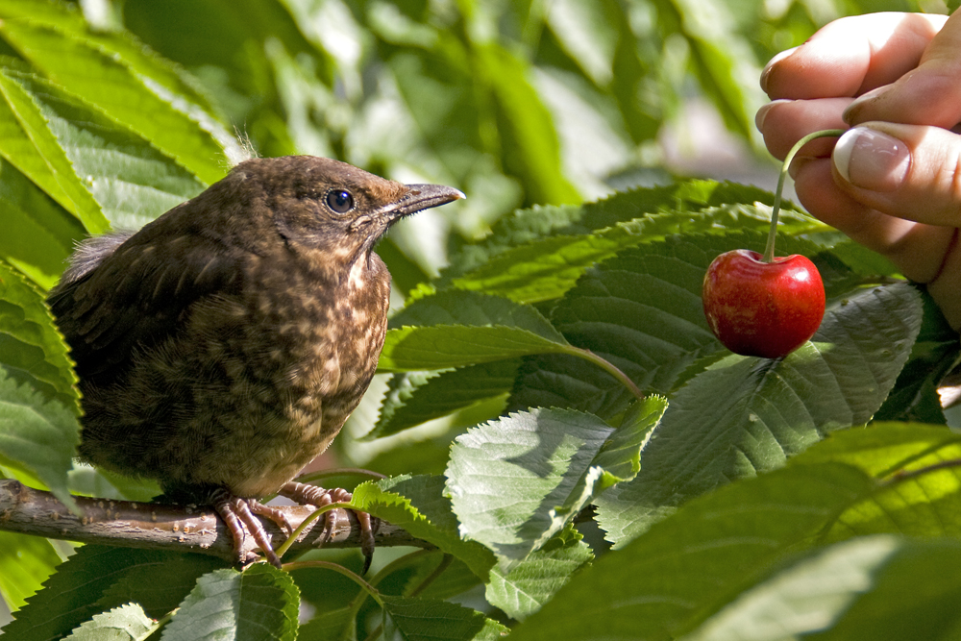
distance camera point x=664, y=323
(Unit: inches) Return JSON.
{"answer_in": 10.4}
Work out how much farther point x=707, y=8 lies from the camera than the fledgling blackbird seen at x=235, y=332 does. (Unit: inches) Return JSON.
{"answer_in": 4.1}
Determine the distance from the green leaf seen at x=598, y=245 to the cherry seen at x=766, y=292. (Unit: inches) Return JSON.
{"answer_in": 1.9}
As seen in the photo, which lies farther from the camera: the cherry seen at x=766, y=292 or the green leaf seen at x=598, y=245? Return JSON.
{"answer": "green leaf"}
